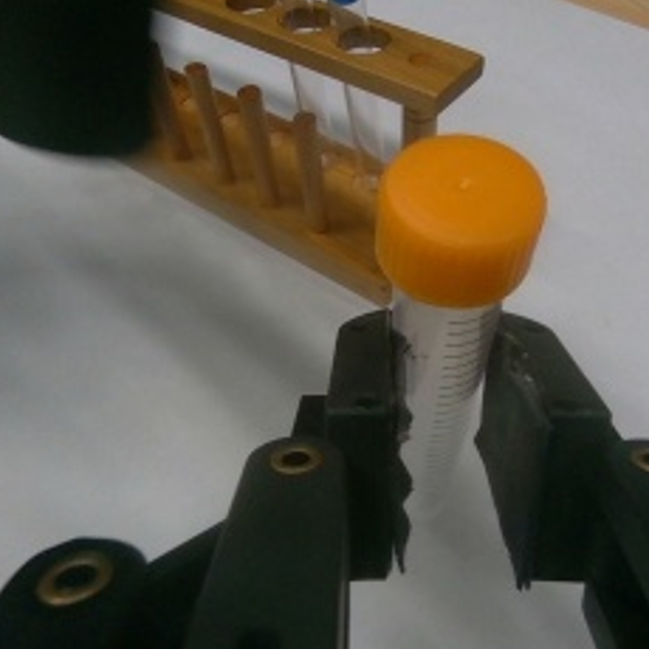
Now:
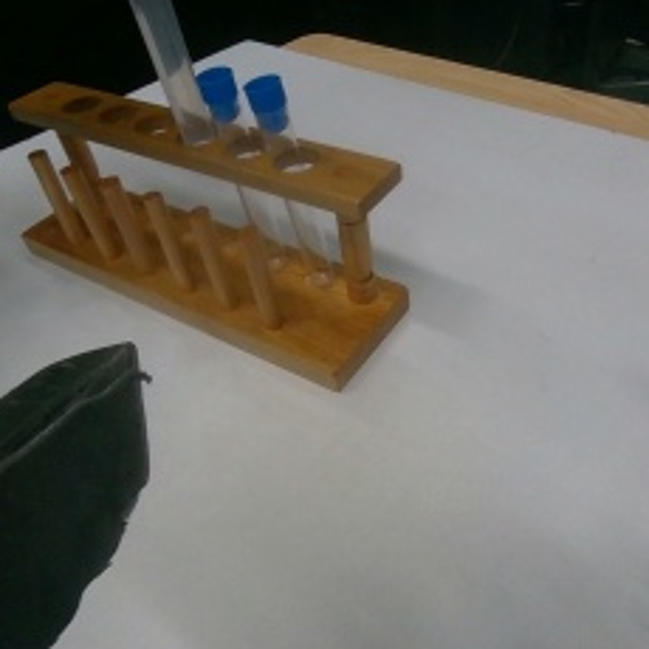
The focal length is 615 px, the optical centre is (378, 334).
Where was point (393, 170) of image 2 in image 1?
[476, 63]
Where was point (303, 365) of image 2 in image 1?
[350, 275]
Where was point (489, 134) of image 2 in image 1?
[561, 37]
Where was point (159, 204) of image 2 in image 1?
[203, 79]
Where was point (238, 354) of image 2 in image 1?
[277, 256]
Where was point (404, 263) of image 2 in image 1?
hidden
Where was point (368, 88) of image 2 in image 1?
out of view
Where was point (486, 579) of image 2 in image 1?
hidden
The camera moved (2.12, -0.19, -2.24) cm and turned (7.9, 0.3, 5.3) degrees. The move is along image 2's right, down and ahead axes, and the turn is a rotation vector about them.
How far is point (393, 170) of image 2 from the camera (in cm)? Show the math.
Match in image 1: (476, 63)
Lens distortion: small
Corrected for the turn = (476, 63) rotated by (-7.9, -0.3, -5.3) degrees = (448, 152)
Shift in x = 448 - 393 = 55 px
Pixels from centre = 448 - 378 = 70 px
Depth = (focal length × move right - pixels from centre × move ahead) / shift = (615 × 2.12 - 70 × (-2.24)) / 55 = (1303.8 - (-156.8)) / 55 = 1460.6 / 55 = 26.6 cm
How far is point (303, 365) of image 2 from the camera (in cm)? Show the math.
Match in image 1: (350, 275)
Lens distortion: small
Corrected for the turn = (350, 275) rotated by (-7.9, -0.3, -5.3) degrees = (345, 363)
Shift in x = 345 - 303 = 42 px
Pixels from centre = 345 - 378 = -33 px
Depth = (focal length × move right - pixels from centre × move ahead) / shift = (615 × 2.12 - (-33) × (-2.24)) / 42 = (1303.8 - 73.92) / 42 = 1229.88 / 42 = 29.3 cm
